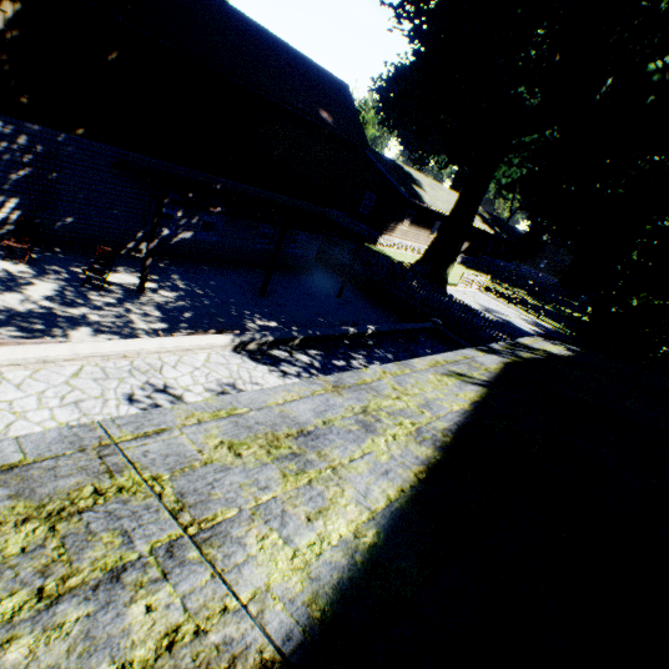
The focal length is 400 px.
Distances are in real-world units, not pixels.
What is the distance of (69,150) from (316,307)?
9934 millimetres

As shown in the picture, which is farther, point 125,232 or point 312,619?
point 125,232

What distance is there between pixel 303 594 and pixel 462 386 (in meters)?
3.27

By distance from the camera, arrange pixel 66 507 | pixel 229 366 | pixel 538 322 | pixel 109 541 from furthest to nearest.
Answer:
pixel 538 322
pixel 229 366
pixel 66 507
pixel 109 541

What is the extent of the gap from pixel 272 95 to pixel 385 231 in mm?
18235

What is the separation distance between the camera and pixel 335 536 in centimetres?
183

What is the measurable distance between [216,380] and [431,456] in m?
6.21

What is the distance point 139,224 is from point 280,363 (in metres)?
8.79

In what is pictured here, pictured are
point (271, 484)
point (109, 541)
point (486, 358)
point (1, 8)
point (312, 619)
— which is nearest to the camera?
point (312, 619)

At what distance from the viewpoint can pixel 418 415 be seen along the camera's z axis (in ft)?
11.0

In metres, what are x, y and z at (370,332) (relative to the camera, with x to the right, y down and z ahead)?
(1.21, -0.07, 13.42)

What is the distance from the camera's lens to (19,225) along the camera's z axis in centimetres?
1119

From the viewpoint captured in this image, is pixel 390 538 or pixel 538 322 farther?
pixel 538 322

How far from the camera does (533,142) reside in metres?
23.9

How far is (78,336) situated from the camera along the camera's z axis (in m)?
9.34

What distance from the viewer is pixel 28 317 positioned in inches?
364

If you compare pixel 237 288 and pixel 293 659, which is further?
pixel 237 288

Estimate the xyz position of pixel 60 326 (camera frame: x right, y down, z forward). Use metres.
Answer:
(-6.44, -0.20, 9.41)

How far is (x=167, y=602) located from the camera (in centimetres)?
136

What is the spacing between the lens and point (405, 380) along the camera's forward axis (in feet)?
13.5

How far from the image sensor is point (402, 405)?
348cm

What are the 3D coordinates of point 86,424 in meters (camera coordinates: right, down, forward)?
(-1.35, 0.49, 2.18)

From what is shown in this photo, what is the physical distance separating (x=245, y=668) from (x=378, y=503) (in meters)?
1.04
